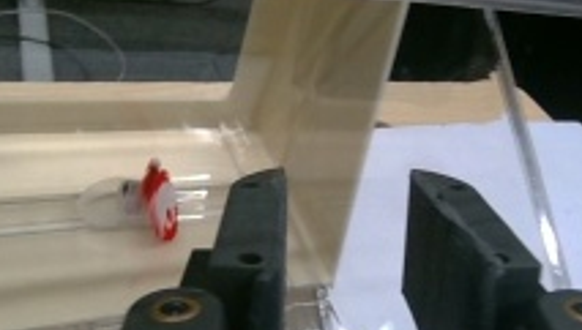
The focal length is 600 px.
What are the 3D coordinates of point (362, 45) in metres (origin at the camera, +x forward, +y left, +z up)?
(0.193, -0.023, 0.038)

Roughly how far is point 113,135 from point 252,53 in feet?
0.215

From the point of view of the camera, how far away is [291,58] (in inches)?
9.29

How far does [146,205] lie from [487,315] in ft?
0.533

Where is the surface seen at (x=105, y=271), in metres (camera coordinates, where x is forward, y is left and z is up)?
(0.198, 0.062, -0.036)

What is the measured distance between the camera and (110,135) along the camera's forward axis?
244 mm

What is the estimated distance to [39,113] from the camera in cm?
23.0

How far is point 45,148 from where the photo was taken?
0.751 ft

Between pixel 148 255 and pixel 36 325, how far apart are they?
0.143 feet

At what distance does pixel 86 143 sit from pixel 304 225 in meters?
0.092

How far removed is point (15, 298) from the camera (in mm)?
183

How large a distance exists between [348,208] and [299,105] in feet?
0.160

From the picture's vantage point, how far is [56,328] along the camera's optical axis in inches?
7.08

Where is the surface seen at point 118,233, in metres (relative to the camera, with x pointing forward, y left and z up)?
(0.210, 0.061, -0.024)

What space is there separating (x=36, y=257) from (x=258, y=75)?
0.113 m

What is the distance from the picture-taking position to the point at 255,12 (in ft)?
0.779

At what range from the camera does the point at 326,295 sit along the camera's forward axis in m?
0.220

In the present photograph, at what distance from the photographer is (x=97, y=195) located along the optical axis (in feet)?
0.721
